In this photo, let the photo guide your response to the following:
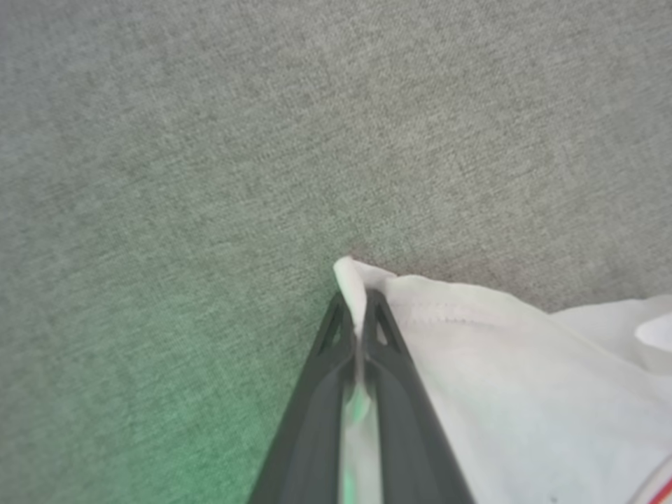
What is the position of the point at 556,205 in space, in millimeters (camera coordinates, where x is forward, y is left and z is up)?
(103, -70, 15)

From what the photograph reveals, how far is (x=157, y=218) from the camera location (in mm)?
102

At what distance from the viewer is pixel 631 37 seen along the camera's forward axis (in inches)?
3.80

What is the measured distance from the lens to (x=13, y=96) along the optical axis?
0.099m

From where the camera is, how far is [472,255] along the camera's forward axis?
0.104 meters

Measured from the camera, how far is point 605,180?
102 millimetres

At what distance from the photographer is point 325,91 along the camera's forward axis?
9.9cm

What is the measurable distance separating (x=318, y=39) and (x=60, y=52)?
73 millimetres

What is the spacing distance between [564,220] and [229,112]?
108 millimetres

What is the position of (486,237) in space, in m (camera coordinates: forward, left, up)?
(0.104, -0.047, 0.004)

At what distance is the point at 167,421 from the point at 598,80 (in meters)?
0.169

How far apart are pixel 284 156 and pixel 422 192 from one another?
0.042 meters

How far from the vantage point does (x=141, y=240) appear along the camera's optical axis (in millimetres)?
102

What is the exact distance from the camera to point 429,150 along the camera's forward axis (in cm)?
10.1

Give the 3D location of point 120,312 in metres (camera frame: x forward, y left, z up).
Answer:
(0.104, 0.062, -0.018)

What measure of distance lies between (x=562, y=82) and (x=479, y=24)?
32 mm

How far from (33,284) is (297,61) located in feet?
0.327

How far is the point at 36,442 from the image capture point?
0.106 metres
